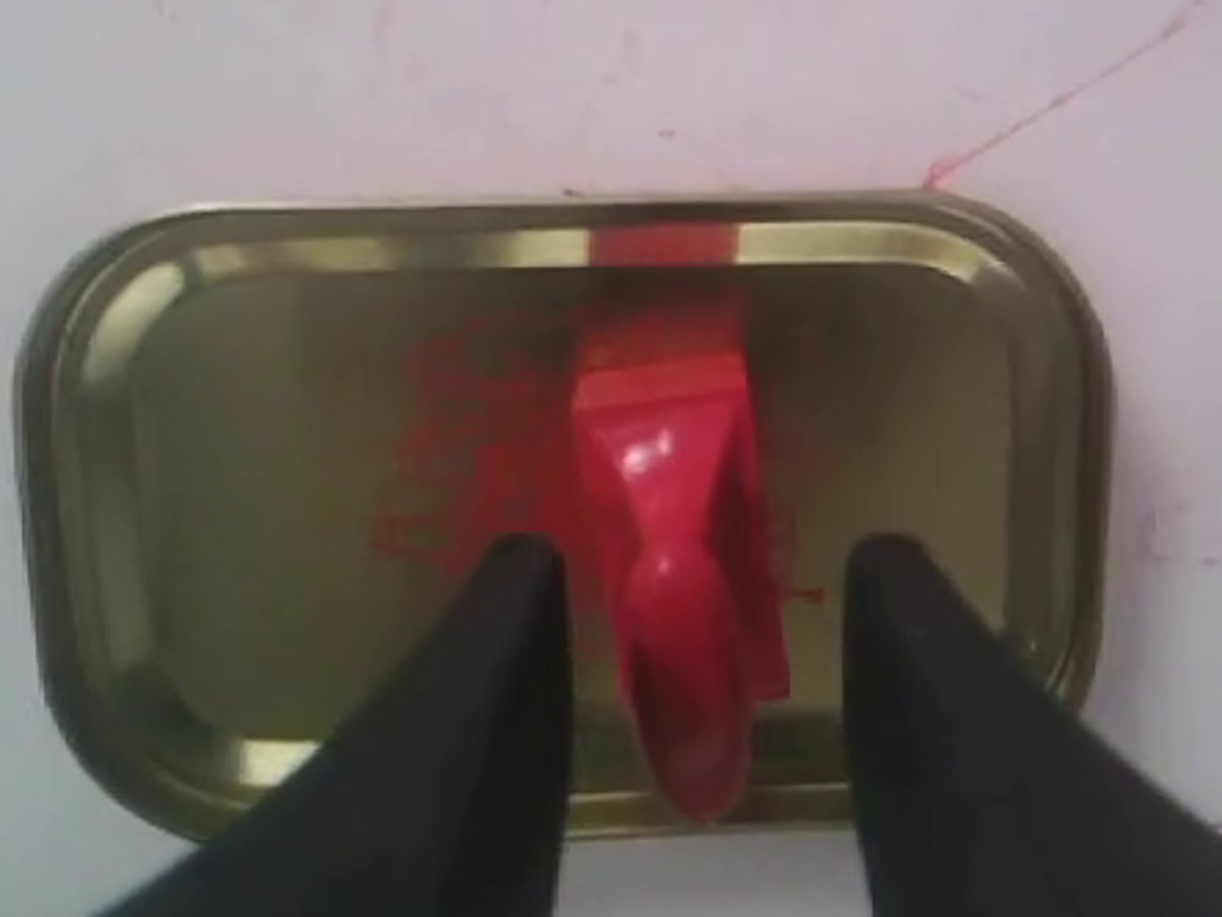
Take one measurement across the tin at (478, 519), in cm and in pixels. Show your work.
Real span ≈ 14.1 cm
Opposite edges: (25, 530), (1104, 506)
Apparent span = √((1104 - 25)² + (530 - 506)²) = 1079 px
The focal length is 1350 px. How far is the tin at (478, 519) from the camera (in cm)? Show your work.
Depth = focal length × real span / apparent span = 1350 × 14.1 / 1079 = 17.6 cm
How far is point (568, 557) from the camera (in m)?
0.183
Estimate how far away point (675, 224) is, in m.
0.173
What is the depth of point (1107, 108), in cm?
17.5
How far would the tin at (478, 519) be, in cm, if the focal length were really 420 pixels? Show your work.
Depth = focal length × real span / apparent span = 420 × 14.1 / 1079 = 5.5 cm
